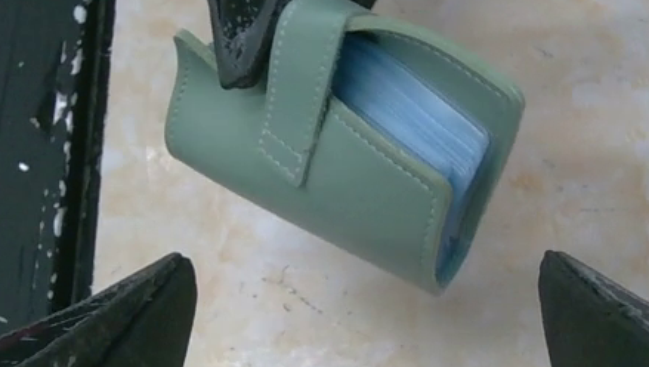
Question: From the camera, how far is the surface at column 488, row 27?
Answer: Roughly 325 mm.

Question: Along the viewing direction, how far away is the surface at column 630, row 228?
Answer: That's 273 mm.

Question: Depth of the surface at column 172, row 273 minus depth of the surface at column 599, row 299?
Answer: The surface at column 172, row 273 is 26 mm farther back.

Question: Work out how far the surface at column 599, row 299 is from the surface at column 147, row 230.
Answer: I get 245 mm.

